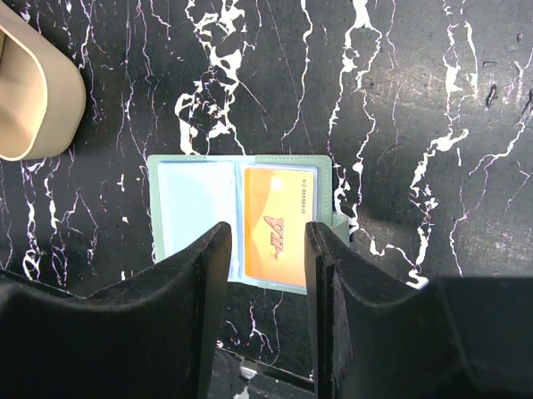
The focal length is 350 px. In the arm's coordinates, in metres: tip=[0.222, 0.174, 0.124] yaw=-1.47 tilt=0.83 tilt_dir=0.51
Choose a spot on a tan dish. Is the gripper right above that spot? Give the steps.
Tan dish: pixel (46, 88)
Spot straight below the gripper: (332, 193)
Gap right in the image ≈ -0.218 m
Gap up in the image ≈ 0.076 m
Image right, in the arm's axes = (cos(yaw), sin(yaw)) = (cos(-1.47), sin(-1.47)) = (0.101, -0.995)
Image up, in the arm's axes = (-sin(yaw), cos(yaw)) = (0.995, 0.101)
Move = gap right × image right + gap up × image up = -0.218 × (0.101, -0.995) + 0.076 × (0.995, 0.101) = (0.054, 0.225) m
New position = tip + move = (0.222, 0.174) + (0.054, 0.225) = (0.276, 0.399) m
Length of the move = √(0.054² + 0.225²) = 0.231 m
Lined up (within 0.02 m)? 0.231 ≥ 0.02, so no
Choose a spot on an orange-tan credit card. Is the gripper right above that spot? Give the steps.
Orange-tan credit card: pixel (278, 195)
Spot straight below the gripper: (332, 193)
Gap right in the image ≈ -0.039 m
Gap up in the image ≈ -0.003 m
Image right, in the arm's axes = (cos(yaw), sin(yaw)) = (cos(-1.47), sin(-1.47)) = (0.101, -0.995)
Image up, in the arm's axes = (-sin(yaw), cos(yaw)) = (0.995, 0.101)
Move = gap right × image right + gap up × image up = -0.039 × (0.101, -0.995) + (-0.003) × (0.995, 0.101) = (-0.007, 0.039) m
New position = tip + move = (0.222, 0.174) + (-0.007, 0.039) = (0.215, 0.213) m
Length of the move = √((-0.007)² + 0.039²) = 0.040 m
Lined up (within 0.02 m)? 0.040 ≥ 0.02, so no
